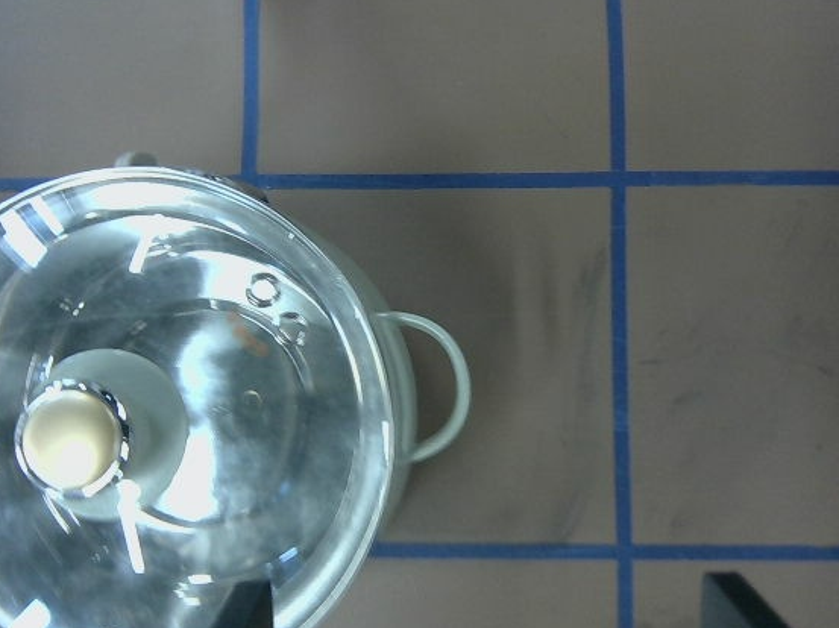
For the lid located at <169, 414>, what's the left/right correction for the gripper in meters?
Answer: left: 0.120 m
how far forward along the gripper's pointing direction is the lid located at <169, 414> relative to the finger tips
I need it in meters.
Answer: around 0.132 m
